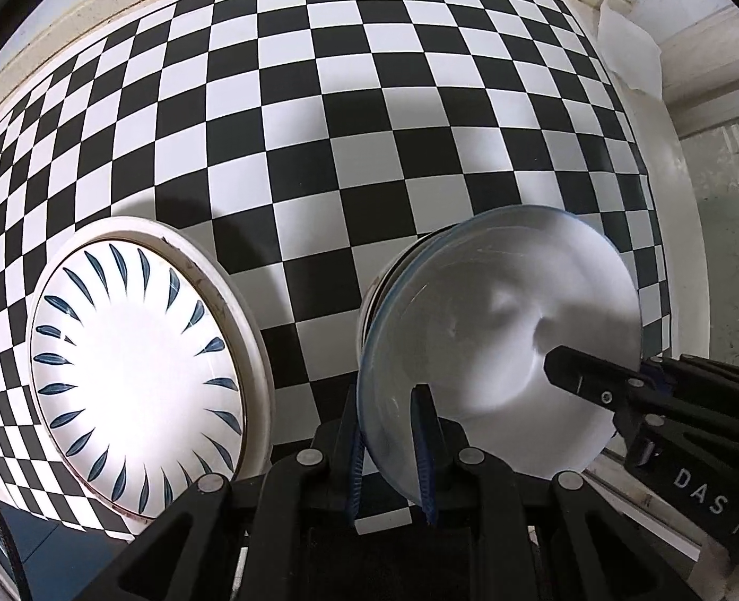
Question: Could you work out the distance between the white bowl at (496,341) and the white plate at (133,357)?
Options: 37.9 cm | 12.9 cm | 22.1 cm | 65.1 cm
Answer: 22.1 cm

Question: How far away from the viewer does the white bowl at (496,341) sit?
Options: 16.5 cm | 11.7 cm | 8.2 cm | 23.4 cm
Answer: 16.5 cm

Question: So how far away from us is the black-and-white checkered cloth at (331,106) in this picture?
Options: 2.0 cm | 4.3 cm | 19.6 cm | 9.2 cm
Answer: 19.6 cm

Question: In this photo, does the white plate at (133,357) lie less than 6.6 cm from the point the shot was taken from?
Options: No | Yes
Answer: No

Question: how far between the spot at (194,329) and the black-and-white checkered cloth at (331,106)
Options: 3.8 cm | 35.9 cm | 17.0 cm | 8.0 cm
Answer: 17.0 cm

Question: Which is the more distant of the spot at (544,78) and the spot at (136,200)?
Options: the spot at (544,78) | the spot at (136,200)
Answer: the spot at (544,78)

